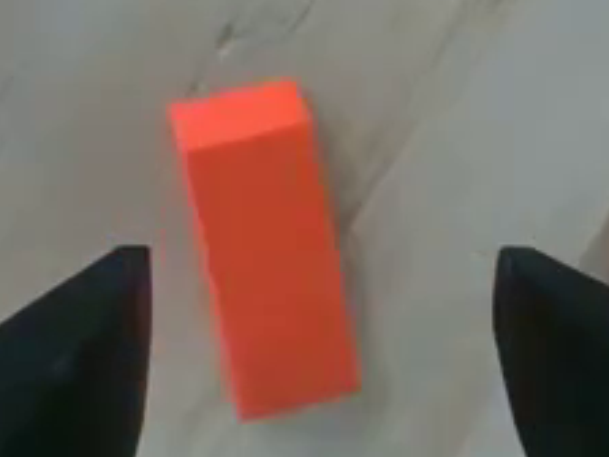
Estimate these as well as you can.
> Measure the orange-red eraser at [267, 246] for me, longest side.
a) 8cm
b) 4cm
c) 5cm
c
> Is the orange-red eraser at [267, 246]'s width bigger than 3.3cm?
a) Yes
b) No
b
